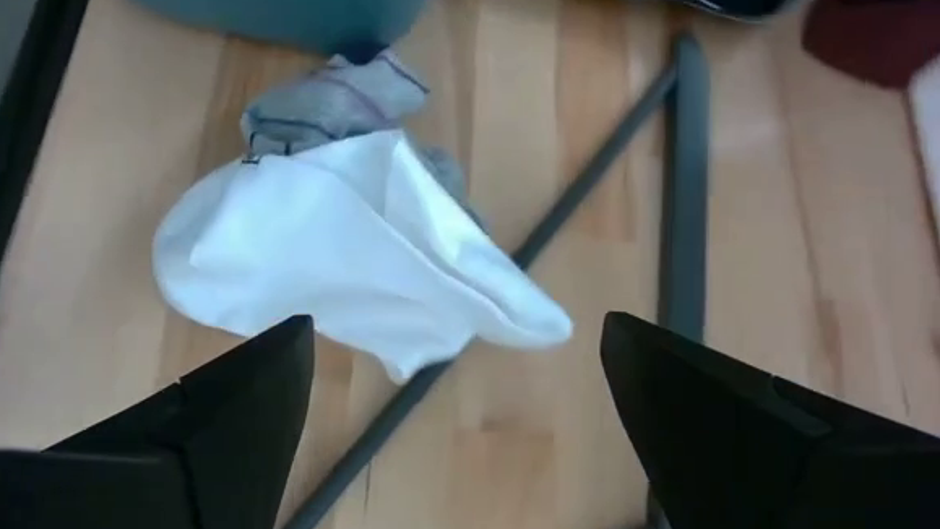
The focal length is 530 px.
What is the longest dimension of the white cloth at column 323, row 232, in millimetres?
Around 125 millimetres
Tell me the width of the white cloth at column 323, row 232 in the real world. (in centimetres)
Around 8.1 centimetres
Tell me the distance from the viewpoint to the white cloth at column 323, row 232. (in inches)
Around 7.7 inches
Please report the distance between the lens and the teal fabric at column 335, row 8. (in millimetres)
Around 217 millimetres
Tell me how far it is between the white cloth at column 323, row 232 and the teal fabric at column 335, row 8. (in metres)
Around 0.097 metres
